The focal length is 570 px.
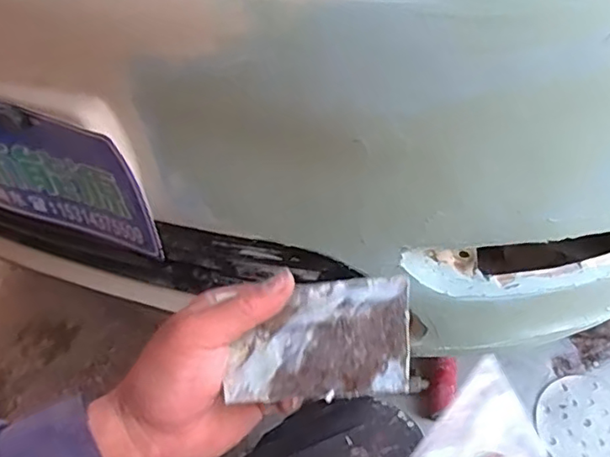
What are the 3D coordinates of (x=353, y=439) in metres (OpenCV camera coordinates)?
(0.050, 0.206, 0.560)

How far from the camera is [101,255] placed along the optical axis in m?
0.680

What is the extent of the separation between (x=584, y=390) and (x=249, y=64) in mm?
706

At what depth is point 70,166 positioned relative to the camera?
1.782 ft

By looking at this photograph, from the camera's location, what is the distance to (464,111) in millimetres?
384

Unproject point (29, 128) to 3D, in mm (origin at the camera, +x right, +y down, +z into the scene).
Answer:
(-223, -84, 528)

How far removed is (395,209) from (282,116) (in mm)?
116

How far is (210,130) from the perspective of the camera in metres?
0.450

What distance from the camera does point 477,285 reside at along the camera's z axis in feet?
1.695

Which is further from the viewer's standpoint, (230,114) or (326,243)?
(326,243)

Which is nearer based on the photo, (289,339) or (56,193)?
(289,339)

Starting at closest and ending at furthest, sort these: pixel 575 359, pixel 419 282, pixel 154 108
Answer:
pixel 154 108
pixel 419 282
pixel 575 359

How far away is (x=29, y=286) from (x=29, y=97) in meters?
0.804

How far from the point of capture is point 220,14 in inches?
14.78

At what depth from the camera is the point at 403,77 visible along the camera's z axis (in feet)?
1.217

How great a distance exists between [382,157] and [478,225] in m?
0.105

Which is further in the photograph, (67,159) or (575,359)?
(575,359)

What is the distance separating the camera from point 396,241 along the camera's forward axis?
1.580ft

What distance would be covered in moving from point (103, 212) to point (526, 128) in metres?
0.381

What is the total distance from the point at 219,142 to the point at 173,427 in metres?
0.207

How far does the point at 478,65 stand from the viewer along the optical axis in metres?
0.360

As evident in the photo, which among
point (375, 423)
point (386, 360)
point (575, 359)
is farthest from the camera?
point (575, 359)

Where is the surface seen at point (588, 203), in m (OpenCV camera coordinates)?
(0.230, -0.020, 0.433)
